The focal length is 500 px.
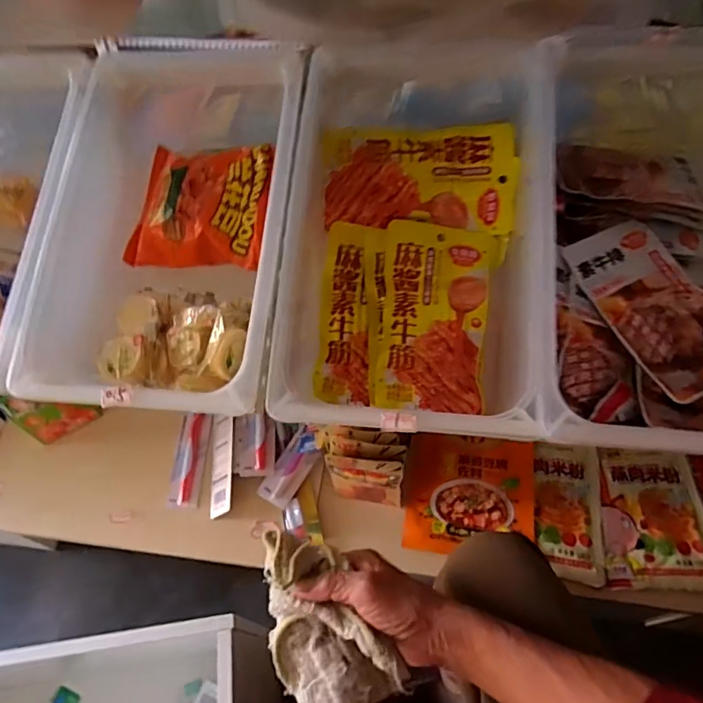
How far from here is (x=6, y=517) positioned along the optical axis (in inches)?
24.79

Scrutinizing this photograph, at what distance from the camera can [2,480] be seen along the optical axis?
2.112 feet

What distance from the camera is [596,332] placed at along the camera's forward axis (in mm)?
402

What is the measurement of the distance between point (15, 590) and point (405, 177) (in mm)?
949

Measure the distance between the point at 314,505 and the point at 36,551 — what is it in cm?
61.7

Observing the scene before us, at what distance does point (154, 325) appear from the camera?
1.544ft

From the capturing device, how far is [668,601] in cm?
52.6

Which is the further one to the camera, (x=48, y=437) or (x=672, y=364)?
(x=48, y=437)

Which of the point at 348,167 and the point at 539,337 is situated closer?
the point at 539,337

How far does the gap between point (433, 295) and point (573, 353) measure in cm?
12.4

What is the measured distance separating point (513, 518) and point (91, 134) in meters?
0.58

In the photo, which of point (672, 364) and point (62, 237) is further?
point (62, 237)

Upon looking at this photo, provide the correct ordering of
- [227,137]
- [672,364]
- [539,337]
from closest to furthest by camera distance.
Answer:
[539,337]
[672,364]
[227,137]

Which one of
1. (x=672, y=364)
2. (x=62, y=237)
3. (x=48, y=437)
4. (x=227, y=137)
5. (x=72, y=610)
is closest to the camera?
(x=672, y=364)

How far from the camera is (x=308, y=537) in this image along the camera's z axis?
57.1cm

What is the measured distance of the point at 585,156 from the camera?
463mm

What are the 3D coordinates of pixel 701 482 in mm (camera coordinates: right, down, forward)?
(409, 154, 588)

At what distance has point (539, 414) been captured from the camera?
33.2 centimetres

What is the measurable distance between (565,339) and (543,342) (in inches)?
2.27

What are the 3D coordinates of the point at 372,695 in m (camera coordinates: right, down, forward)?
(0.016, 0.257, 0.375)

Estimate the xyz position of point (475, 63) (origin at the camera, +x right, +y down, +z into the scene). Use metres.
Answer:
(0.247, -0.574, 1.001)

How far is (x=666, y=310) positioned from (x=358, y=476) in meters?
0.32

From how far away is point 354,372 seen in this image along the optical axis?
0.45 m
